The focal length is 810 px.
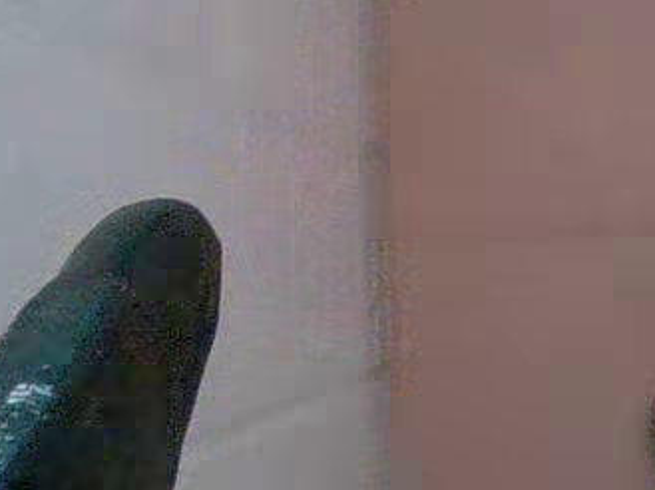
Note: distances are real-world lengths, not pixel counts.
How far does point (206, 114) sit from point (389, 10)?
399 mm

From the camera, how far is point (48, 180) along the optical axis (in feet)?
1.03

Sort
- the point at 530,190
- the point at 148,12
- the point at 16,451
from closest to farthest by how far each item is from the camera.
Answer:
the point at 16,451, the point at 148,12, the point at 530,190

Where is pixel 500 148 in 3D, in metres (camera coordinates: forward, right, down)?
(0.745, 0.162, -0.090)

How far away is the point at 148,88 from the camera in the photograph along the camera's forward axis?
38.5 cm

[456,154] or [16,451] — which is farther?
[456,154]

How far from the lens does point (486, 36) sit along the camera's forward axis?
0.75m

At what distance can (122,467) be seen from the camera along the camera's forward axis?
75 millimetres

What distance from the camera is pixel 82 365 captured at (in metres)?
0.07

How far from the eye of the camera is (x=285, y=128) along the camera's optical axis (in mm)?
541

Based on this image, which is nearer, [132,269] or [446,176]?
[132,269]

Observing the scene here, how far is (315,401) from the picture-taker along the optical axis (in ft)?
1.96

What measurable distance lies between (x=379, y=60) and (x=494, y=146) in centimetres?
13.9

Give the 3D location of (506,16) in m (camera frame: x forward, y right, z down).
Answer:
(0.745, 0.169, -0.216)

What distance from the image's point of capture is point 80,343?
0.07 meters

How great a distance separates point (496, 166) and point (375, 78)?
14.1 centimetres

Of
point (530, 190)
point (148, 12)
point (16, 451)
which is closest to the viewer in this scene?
point (16, 451)

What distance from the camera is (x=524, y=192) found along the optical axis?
0.73 metres

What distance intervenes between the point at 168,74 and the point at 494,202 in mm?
414

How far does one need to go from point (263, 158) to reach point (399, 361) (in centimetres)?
32.3

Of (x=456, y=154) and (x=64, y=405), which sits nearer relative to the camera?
(x=64, y=405)

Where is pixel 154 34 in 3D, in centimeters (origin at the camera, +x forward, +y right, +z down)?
(39.1, -8.1, -9.9)
